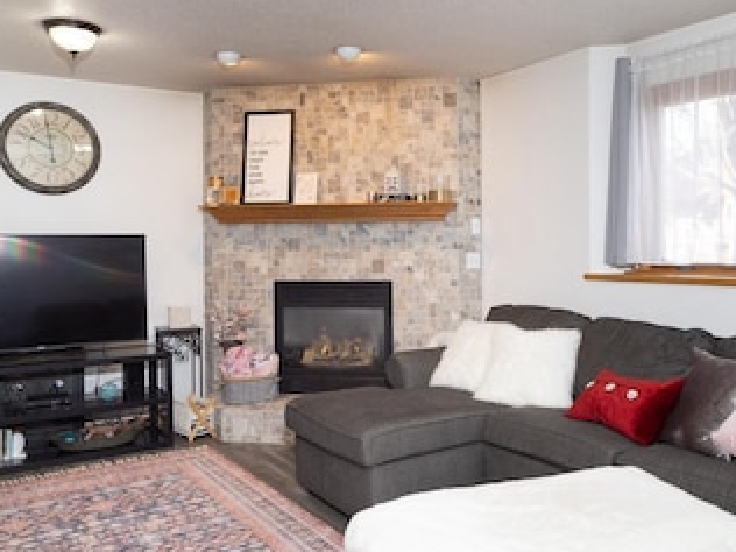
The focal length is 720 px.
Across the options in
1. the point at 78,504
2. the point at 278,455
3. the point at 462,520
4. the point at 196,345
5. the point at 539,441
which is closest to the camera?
the point at 462,520

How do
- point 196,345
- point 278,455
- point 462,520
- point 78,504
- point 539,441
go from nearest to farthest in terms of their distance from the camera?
point 462,520 → point 539,441 → point 78,504 → point 278,455 → point 196,345

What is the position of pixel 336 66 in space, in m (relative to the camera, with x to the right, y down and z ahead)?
(-0.17, -1.31, 4.75)

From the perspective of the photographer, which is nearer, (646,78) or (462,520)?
(462,520)

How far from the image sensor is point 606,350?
3561 millimetres

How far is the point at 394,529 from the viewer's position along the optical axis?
6.40 ft

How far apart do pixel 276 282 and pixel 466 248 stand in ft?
4.64

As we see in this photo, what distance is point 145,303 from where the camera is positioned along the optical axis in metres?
5.09

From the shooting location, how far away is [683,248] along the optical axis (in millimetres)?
3748

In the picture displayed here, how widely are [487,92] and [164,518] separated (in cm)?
340

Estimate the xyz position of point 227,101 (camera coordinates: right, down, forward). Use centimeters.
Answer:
(-97, -123, 543)

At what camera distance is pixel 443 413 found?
3390 millimetres

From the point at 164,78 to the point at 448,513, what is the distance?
4.09 metres

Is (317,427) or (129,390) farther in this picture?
(129,390)

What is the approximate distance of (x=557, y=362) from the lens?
12.1ft

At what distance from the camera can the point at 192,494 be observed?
3.76 m

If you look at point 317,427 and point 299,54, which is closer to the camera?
point 317,427

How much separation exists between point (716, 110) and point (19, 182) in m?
4.34

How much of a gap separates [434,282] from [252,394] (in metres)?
1.45

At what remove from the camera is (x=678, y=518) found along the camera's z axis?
190 cm

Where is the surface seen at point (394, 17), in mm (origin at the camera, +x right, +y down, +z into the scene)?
(153, -1291, 3761)

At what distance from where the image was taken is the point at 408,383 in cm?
405

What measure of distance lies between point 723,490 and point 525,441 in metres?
1.00
